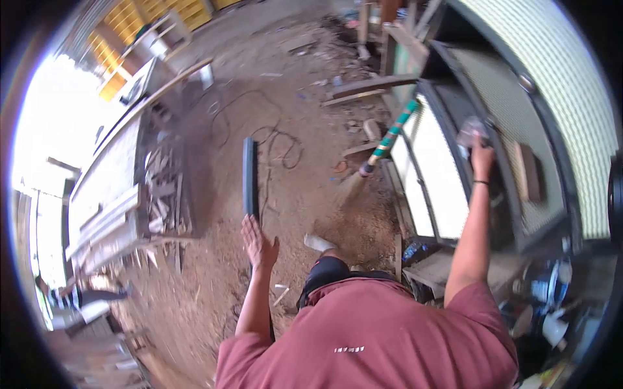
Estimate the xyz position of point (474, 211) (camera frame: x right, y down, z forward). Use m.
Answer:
(0.372, 0.025, 0.372)

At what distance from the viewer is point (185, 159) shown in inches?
64.73

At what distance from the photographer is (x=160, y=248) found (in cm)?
135.2

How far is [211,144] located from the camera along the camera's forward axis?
169.9 cm

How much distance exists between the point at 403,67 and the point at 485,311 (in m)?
1.43

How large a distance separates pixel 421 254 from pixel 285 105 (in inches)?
67.79

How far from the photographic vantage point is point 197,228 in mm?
1523

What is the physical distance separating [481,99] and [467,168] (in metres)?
0.21

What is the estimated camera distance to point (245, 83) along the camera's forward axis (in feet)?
5.97

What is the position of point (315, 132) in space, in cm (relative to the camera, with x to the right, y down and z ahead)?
(-3.6, -58.2, 163.1)

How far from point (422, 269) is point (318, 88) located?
1708 mm

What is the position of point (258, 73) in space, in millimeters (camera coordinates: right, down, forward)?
(-671, -1401, 1806)

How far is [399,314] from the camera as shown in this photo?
261 millimetres

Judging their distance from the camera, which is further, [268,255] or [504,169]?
[268,255]

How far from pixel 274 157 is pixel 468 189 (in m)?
1.47

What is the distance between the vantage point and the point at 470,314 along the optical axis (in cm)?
21.4

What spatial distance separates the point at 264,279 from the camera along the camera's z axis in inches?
21.88

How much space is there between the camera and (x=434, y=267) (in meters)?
0.96

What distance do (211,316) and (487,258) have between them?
191.3 centimetres
